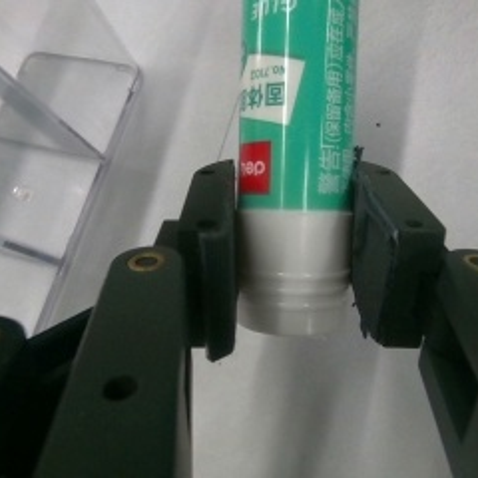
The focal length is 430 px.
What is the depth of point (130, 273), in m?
0.062
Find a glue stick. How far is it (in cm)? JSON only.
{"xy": [297, 150], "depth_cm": 7.8}
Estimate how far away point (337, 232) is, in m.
0.082
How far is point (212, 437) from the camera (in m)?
0.129
